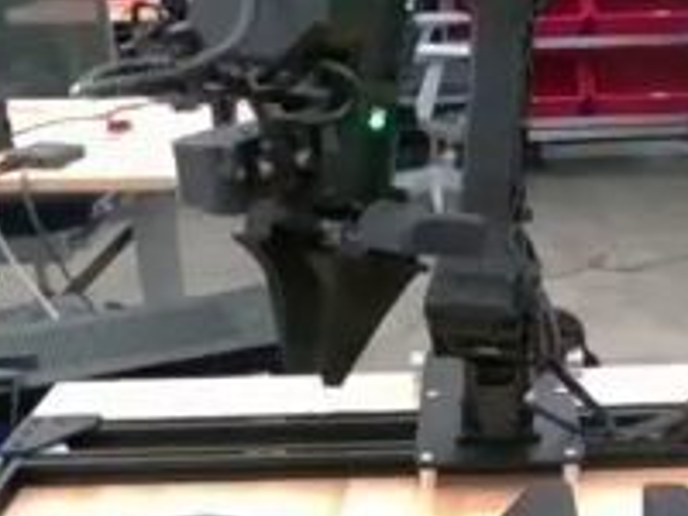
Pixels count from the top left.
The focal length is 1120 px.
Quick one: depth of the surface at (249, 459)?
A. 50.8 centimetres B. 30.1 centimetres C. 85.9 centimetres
C
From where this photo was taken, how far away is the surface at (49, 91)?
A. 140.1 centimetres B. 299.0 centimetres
B
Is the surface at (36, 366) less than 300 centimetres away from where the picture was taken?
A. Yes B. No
A
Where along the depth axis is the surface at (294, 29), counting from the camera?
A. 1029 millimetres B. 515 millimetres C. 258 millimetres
B
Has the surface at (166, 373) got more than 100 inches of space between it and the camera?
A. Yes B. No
B
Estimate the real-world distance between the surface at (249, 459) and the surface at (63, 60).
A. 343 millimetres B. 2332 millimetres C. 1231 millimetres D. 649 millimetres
B
